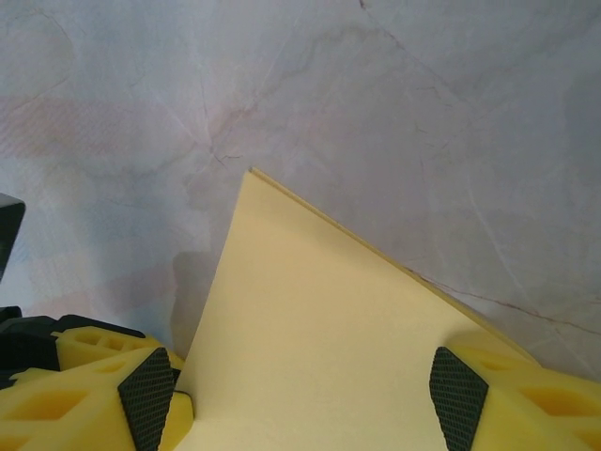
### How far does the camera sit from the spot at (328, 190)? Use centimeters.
10.5 cm

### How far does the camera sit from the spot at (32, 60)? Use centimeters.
22.6 cm

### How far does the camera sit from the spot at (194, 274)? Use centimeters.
15.8 cm

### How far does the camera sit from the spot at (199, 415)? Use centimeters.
16.9 cm

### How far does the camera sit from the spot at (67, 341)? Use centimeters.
15.6 cm

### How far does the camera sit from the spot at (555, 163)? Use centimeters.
7.0 cm

